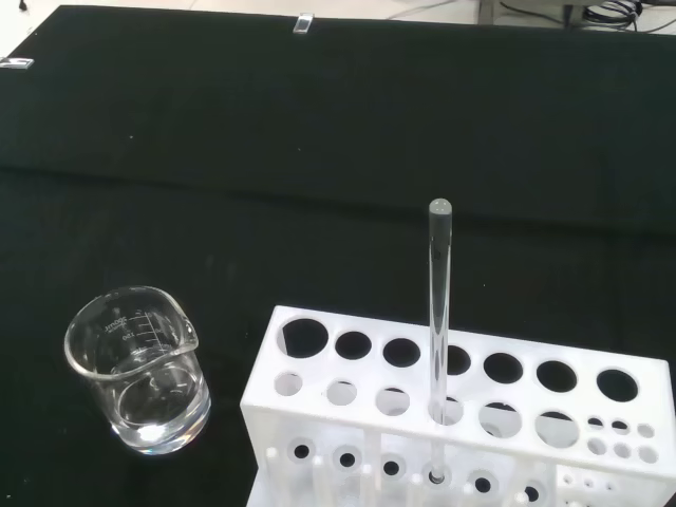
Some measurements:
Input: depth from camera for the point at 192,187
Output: 617 mm
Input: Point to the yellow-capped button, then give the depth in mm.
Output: I can't answer that: there isn't a yellow-capped button in the photo.
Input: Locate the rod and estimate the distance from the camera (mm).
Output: 439,306, 261 mm
